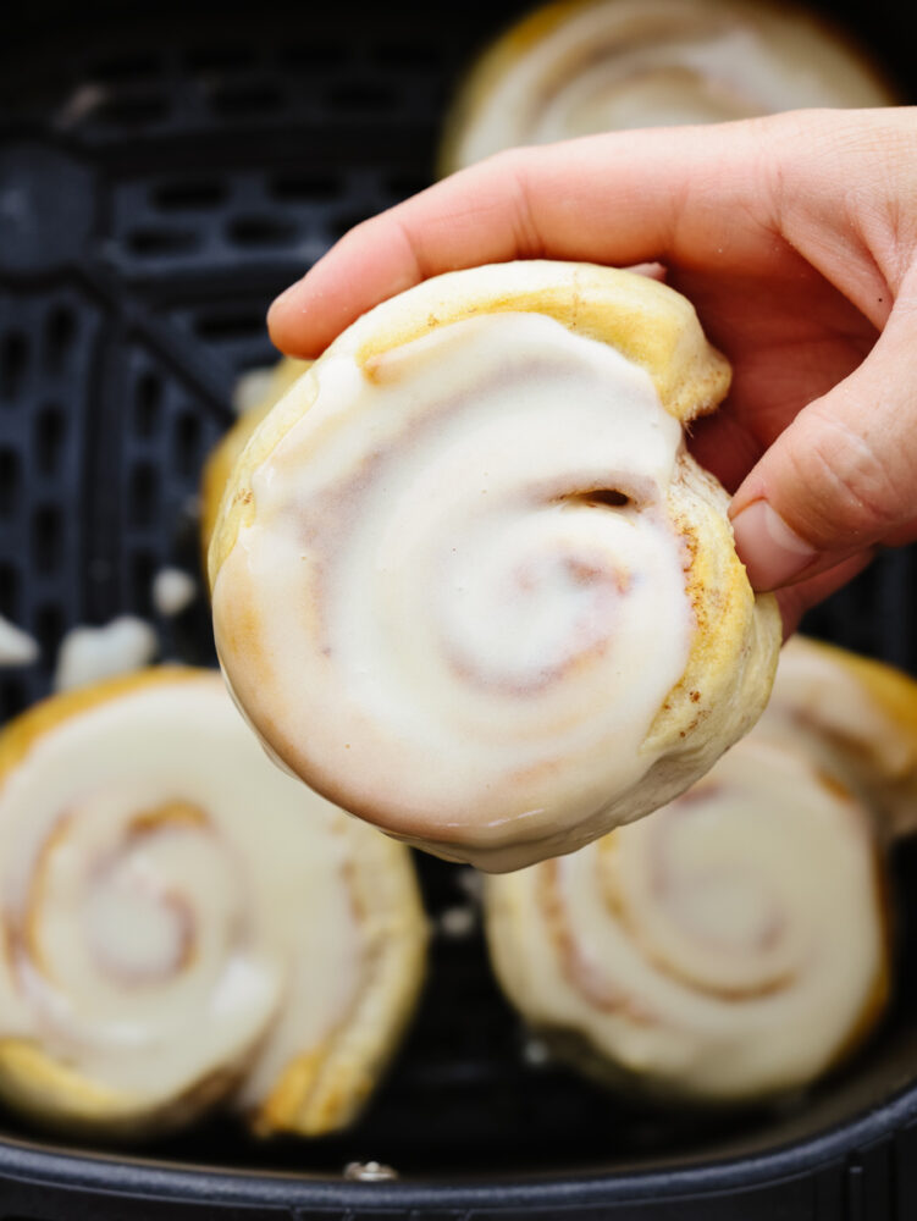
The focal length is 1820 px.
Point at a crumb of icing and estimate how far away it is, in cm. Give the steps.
Location: (104, 652)
Opposite edges: (55, 670), (155, 633)
Span in pixels = sqrt((155 - 55)**2 + (670 - 633)**2) = 107 px
Physical span ~ 2.1 cm
Depth = focal length * physical span / span in pixels = 1820 * 2.1 / 107 = 35.7 cm
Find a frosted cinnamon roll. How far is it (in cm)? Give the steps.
Location: (493, 565)
Opposite edges: (459, 858), (528, 263)
Span in pixels = sqrt((528 - 459)**2 + (858 - 263)**2) = 599 px
Physical span ~ 7.9 cm
Depth = focal length * physical span / span in pixels = 1820 * 7.9 / 599 = 24.0 cm
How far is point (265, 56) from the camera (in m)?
0.377
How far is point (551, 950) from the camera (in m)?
0.316
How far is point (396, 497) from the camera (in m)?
0.241
